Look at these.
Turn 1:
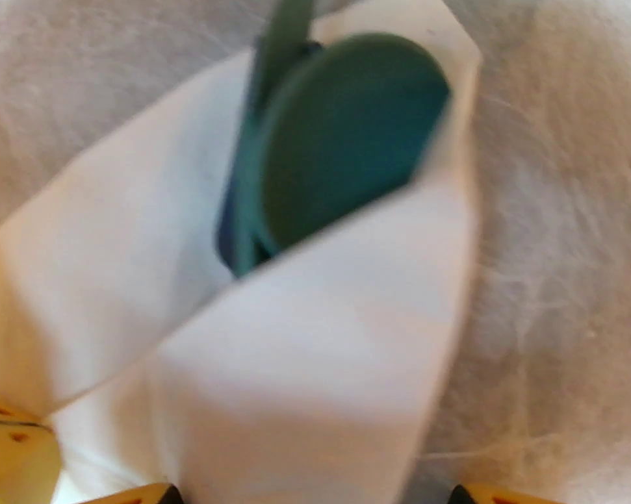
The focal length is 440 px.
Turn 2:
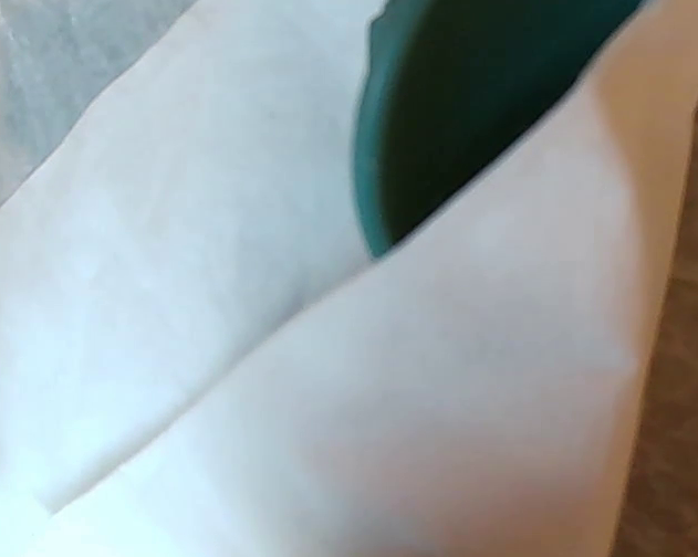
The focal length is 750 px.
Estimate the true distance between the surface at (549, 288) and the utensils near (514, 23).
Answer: About 24 millimetres
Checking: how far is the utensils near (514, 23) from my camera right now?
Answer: About 64 millimetres
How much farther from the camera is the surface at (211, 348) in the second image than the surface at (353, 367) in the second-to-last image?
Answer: 23 millimetres
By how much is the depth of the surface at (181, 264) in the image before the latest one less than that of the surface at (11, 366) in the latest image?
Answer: 38 millimetres
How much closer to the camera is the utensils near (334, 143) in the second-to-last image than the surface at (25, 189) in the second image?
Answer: 50 millimetres
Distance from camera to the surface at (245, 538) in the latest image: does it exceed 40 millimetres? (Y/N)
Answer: Y
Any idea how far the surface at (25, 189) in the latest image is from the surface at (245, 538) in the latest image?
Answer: About 74 millimetres
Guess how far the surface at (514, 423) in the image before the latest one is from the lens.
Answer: About 87 millimetres
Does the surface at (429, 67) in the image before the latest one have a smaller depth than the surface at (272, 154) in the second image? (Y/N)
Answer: Y
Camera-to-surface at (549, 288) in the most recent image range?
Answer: About 61 millimetres
